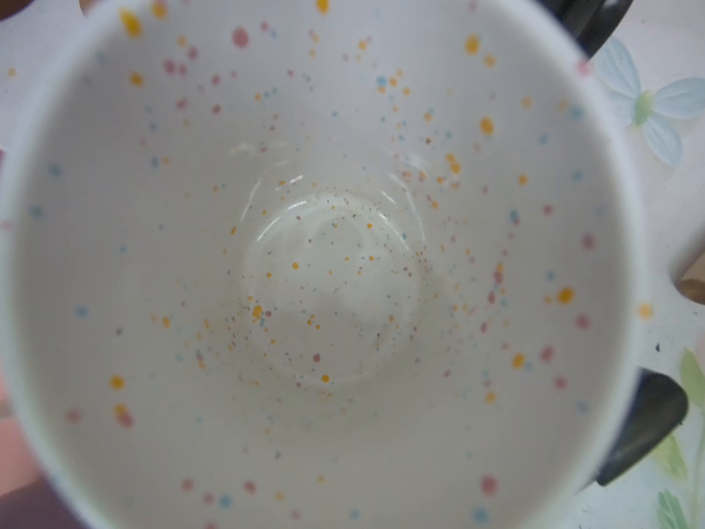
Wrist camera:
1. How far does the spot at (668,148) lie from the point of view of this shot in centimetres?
25.7 cm
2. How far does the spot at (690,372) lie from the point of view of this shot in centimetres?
22.7 cm
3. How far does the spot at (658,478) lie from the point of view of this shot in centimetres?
21.2 cm
